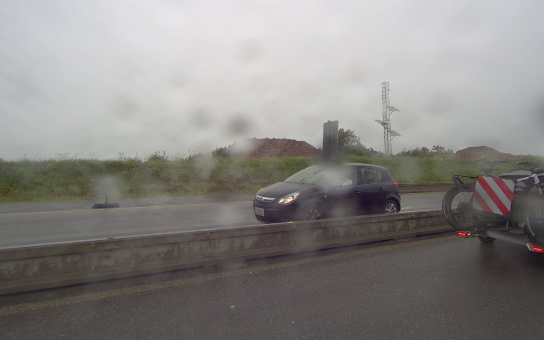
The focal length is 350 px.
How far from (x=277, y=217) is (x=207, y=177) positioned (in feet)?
44.1

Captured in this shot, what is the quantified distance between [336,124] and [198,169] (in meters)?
9.18

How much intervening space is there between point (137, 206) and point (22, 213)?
9.68 ft

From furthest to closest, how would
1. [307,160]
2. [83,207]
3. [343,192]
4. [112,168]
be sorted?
[307,160] > [112,168] > [83,207] > [343,192]

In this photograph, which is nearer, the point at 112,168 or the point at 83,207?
the point at 83,207

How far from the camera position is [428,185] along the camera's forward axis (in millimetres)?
5352

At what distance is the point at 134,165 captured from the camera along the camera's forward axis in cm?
2027

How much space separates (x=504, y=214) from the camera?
486cm

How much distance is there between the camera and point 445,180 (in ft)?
17.2

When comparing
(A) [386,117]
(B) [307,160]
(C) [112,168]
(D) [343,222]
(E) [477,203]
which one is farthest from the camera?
(A) [386,117]

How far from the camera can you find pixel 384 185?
18.2ft

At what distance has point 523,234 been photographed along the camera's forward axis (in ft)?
15.8

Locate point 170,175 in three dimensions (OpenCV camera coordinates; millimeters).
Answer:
(-6130, 317, 20463)

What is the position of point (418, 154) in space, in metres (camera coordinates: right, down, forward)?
(2.22, -0.22, 5.41)

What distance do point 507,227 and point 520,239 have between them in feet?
0.67

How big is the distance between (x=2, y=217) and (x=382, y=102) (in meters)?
46.1

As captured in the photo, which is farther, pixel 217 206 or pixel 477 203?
pixel 217 206

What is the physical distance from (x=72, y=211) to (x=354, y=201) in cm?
760

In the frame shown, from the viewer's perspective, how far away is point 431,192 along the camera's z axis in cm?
533

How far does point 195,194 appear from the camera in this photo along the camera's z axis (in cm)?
1459

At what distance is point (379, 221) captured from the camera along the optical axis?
22.7ft

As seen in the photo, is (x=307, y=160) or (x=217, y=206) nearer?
(x=217, y=206)

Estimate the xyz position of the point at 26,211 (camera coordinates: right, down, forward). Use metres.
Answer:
(-6.61, 1.09, 9.01)
